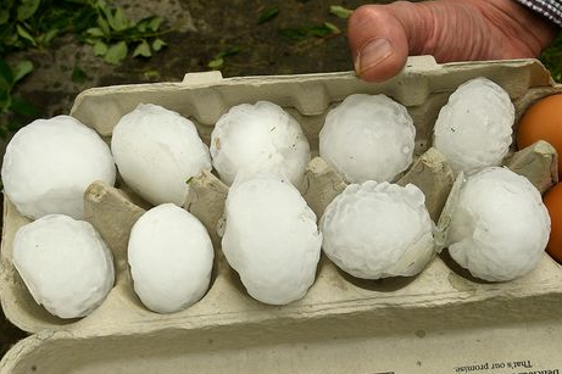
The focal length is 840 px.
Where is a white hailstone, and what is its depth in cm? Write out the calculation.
Position in the image: (271, 239)
Opposite edges: (254, 176), (288, 302)
Span in pixels = √((288 - 254)² + (302 - 176)²) = 131 px
Actual span ≈ 5.3 cm
Depth = focal length · actual span / span in pixels = 840 · 5.3 / 131 = 34.0 cm
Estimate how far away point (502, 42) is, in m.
0.412
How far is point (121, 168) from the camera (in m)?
0.373
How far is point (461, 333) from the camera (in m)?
0.395
